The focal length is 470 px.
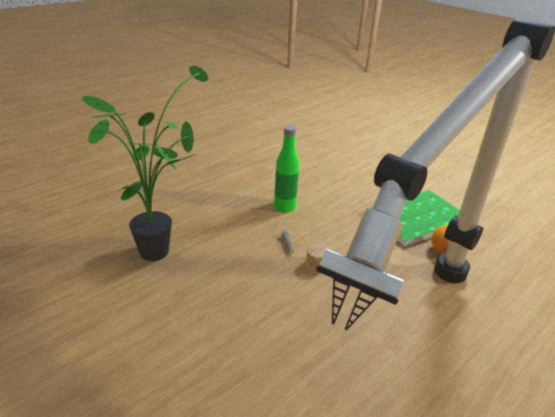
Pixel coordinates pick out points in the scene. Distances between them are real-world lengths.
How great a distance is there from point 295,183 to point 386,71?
1358 mm

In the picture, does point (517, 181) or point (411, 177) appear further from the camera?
point (517, 181)

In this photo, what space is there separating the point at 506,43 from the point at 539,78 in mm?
1839

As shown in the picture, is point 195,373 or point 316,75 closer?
point 195,373

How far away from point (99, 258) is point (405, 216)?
75.8 centimetres

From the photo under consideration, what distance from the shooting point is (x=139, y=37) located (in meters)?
2.600

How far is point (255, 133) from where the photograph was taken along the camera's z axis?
1.649 meters

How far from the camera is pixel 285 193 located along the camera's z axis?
121.3 centimetres

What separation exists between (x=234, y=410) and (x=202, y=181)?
0.737 m

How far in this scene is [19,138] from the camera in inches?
60.10

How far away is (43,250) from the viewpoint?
107.3 centimetres

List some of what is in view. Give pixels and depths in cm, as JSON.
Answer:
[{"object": "bolt", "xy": [287, 240], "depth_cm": 112.4}, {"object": "cylinder", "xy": [314, 256], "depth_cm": 103.9}, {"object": "bottle", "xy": [286, 173], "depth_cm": 117.9}]

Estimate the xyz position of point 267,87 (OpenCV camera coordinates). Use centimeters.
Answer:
(-4.4, -52.2, 203.5)

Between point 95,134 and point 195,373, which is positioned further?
point 95,134

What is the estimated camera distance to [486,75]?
2.441 ft

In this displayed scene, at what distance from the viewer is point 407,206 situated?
1261mm

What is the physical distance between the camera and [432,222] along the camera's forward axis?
120.7 cm

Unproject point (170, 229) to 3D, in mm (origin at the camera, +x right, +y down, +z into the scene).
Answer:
(-238, 45, 1040)
